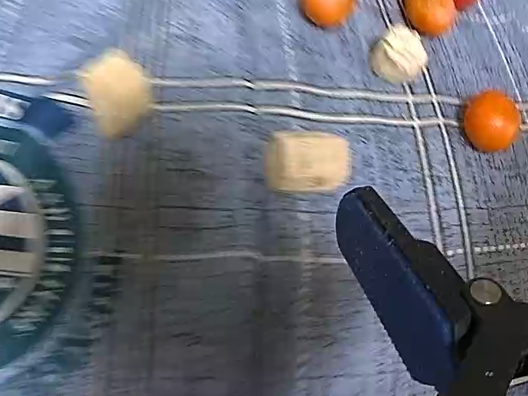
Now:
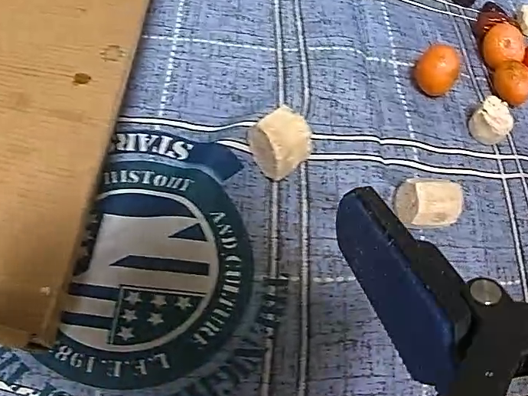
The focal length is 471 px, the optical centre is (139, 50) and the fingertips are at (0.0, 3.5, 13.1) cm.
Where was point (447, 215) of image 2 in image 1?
[328, 177]
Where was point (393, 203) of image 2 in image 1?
[264, 164]
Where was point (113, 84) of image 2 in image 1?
out of view
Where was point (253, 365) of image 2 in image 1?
[83, 357]
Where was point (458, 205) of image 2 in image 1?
[345, 164]
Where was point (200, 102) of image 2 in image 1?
[38, 51]
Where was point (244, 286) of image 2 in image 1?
[75, 264]
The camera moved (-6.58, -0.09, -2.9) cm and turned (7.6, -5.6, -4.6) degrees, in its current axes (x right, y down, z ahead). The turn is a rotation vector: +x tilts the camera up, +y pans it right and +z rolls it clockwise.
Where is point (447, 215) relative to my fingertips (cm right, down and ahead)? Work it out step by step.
Match in image 1: (328, 177)
Lens distortion: too large to triangulate
Estimated depth ≈ 18.7 cm
Right of the camera ≈ 15.3 cm
Down from the camera ≈ 8.2 cm
Offset = (right, down, depth) - fingertips = (15.3, 8.2, 18.7) - (0.0, 3.5, 13.1) = (15.3, 4.7, 5.6) cm
Between the fingers? no
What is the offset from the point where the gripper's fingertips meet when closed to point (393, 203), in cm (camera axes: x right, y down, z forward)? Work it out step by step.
Match in image 1: (264, 164)
Lens distortion: too large to triangulate
Estimated depth ≈ 21.4 cm
Right of the camera ≈ 13.5 cm
Down from the camera ≈ 8.1 cm
Offset = (right, down, depth) - fingertips = (13.5, 8.1, 21.4) - (0.0, 3.5, 13.1) = (13.5, 4.6, 8.3) cm
Between the fingers? no
